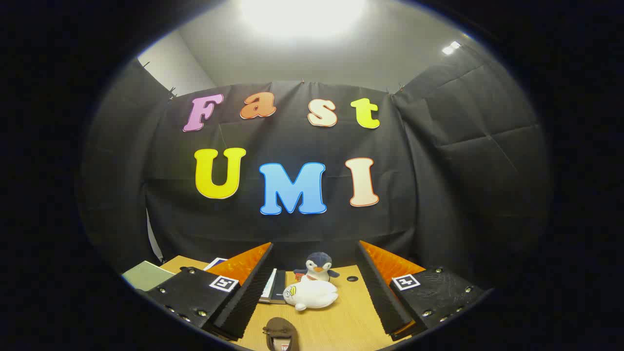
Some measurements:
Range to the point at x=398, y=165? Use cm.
About 83.8 centimetres.
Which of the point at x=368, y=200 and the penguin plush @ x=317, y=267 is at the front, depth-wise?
The penguin plush @ x=317, y=267.
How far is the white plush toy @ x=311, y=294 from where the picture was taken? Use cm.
About 40.1 centimetres.
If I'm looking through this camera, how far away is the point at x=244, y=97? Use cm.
About 87.0 centimetres.
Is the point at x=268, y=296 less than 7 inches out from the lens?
No.
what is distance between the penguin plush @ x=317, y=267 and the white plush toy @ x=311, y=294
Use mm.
About 126 millimetres.
